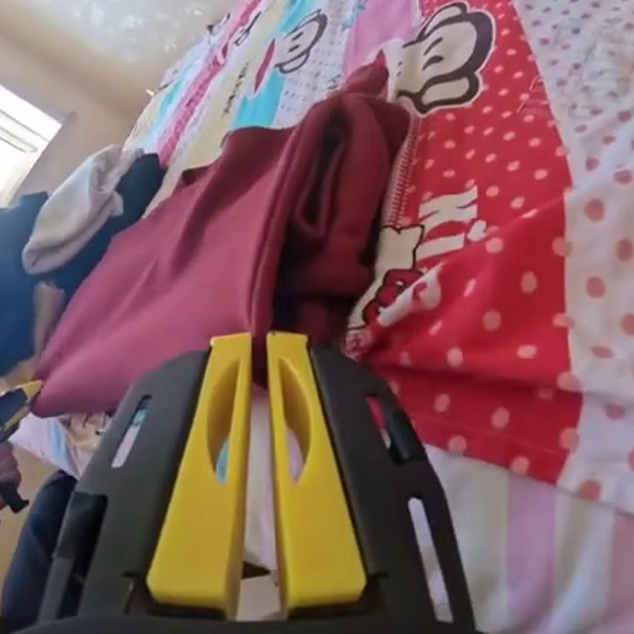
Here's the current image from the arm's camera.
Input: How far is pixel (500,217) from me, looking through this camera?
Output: 19.7 cm from the camera.
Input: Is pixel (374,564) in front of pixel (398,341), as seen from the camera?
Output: Yep.
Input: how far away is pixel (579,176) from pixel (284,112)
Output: The distance is about 41.1 cm.
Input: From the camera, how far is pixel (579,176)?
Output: Around 18.0 cm.
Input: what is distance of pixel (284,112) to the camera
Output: 49.9 cm or so.
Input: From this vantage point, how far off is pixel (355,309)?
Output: Its depth is about 22.2 cm.
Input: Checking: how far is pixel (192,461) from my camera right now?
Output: It's about 7.4 cm away.
